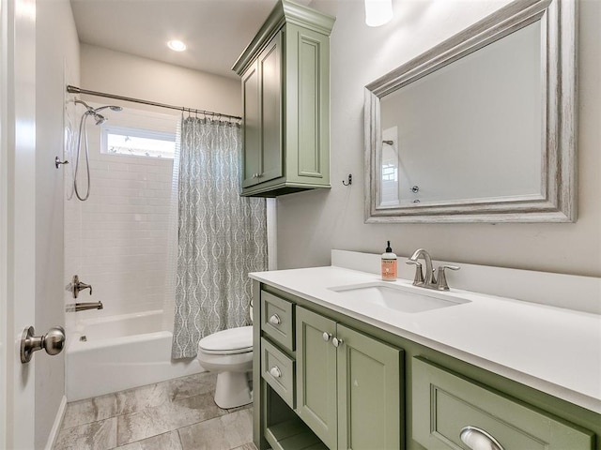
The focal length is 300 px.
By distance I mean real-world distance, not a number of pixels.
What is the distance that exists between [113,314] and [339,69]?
9.31 feet

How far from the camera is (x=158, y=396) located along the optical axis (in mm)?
2143

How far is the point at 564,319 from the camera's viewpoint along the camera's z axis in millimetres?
816

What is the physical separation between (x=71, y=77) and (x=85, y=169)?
761 mm

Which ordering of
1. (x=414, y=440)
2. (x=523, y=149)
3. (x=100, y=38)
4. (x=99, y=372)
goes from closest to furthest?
1. (x=414, y=440)
2. (x=523, y=149)
3. (x=99, y=372)
4. (x=100, y=38)

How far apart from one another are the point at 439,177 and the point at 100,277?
292 centimetres

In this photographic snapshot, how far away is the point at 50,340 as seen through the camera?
597 millimetres

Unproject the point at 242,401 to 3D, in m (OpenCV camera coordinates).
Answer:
(-0.38, 1.17, 2.02)

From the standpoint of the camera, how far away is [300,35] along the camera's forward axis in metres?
1.85

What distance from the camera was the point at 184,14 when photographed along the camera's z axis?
2.22m

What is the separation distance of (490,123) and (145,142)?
2947 mm

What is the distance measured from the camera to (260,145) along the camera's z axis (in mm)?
2121

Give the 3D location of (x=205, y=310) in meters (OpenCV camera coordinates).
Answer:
(-0.76, 0.69, 2.44)

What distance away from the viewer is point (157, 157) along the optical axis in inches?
120

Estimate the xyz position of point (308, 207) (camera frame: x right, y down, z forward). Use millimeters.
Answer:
(58, -127, 2234)

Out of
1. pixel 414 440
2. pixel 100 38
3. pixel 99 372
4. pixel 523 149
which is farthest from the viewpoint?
pixel 100 38

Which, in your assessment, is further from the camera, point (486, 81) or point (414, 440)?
point (486, 81)

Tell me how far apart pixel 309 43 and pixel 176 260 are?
1.82 m

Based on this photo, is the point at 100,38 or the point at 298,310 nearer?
the point at 298,310

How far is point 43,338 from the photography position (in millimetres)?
599

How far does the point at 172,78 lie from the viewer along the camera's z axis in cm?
293

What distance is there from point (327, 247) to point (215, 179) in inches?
44.6
